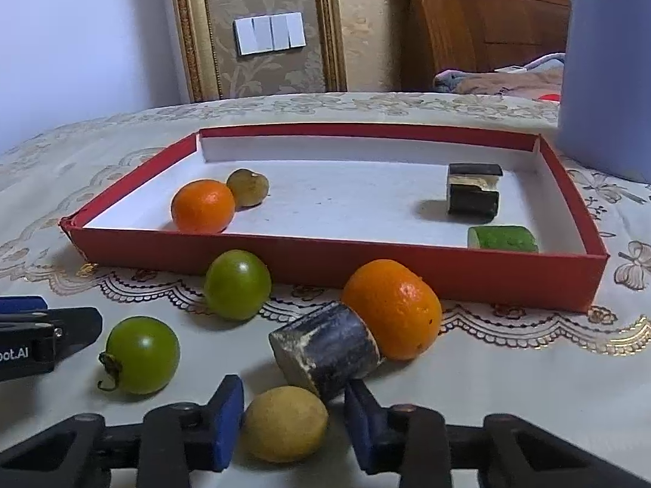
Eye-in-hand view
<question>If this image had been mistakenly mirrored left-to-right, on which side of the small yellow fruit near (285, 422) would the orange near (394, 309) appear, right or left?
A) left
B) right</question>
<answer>A)</answer>
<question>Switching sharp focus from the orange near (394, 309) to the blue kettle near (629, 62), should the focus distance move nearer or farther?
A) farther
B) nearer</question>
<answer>A)</answer>
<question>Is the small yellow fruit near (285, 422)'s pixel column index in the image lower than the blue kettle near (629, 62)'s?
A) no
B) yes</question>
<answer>B)</answer>
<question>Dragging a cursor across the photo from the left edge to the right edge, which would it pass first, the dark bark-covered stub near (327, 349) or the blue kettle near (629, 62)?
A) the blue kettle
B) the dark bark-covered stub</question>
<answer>B)</answer>
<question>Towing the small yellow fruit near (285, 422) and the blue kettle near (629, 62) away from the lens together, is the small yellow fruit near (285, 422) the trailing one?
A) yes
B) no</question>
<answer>A)</answer>
